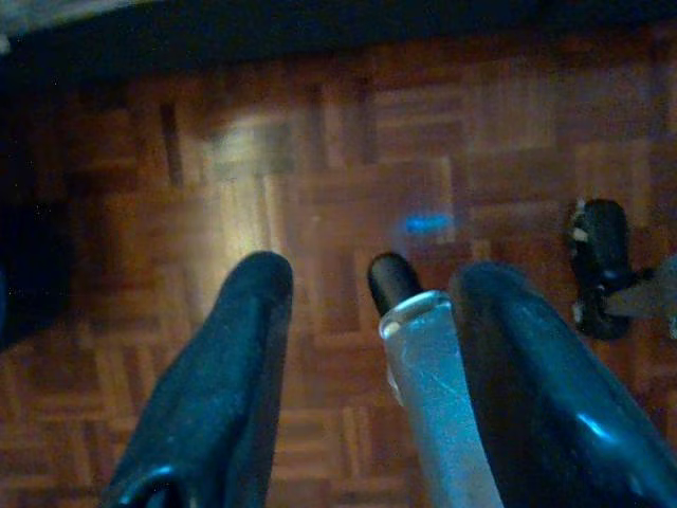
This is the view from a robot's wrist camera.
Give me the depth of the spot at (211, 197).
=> 66.3 cm
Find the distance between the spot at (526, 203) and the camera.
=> 63.4 cm
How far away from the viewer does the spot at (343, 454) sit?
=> 71.4 cm
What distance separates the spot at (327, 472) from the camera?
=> 72.1 cm
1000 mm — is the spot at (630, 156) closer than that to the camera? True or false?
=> true
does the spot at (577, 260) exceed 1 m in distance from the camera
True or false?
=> false
